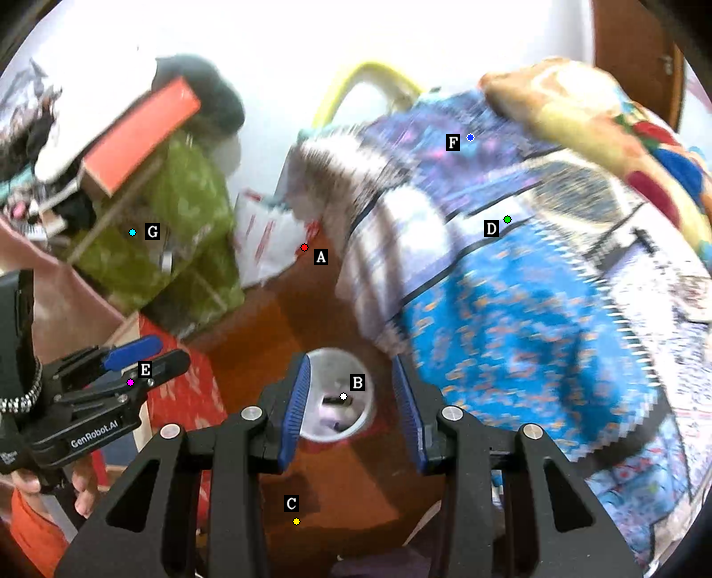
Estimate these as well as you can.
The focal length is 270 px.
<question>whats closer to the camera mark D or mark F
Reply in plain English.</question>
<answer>Looking at mark D and mark F, what sits nearer the lens is mark D.</answer>
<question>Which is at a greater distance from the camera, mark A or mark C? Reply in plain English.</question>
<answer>Between mark A and mark C, the more distant from the lens is mark A.</answer>
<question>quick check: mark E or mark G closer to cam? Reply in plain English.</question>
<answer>The nearer to the camera, of mark E and mark G, is mark E.</answer>
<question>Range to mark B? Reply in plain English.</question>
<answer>The distance from the camera to mark B is 25.7 in.</answer>
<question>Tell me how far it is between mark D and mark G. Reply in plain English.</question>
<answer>The vector from mark D to mark G has a length of 28.3 in.</answer>
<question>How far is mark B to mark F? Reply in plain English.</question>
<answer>The straight-line distance between mark B and mark F is 24.4 in.</answer>
